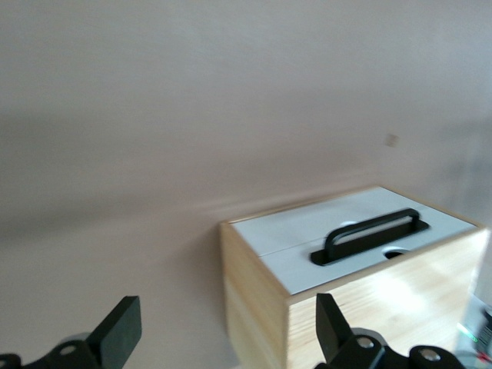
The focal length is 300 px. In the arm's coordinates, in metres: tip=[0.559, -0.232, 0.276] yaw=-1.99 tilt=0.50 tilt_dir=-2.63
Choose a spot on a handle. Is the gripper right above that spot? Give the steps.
Handle: at (374, 234)
Where the gripper would land: (156, 165)
Offset right in the image ≈ 0.260 m
Offset up in the image ≈ -0.095 m
Image right, in the arm's axes = (cos(yaw), sin(yaw)) = (cos(-1.99), sin(-1.99)) = (-0.407, -0.913)
Image up, in the arm's axes = (-sin(yaw), cos(yaw)) = (0.913, -0.407)
Move = offset right × image right + offset up × image up = 0.260 × (-0.407, -0.913) + (-0.095) × (0.913, -0.407) = (-0.193, -0.199) m
New position = tip + move = (0.559, -0.232) + (-0.193, -0.199) = (0.366, -0.431) m
Length of the move = √((-0.193)² + (-0.199)²) = 0.277 m
Lined up (within 0.02 m)? 0.277 ≥ 0.02, so no
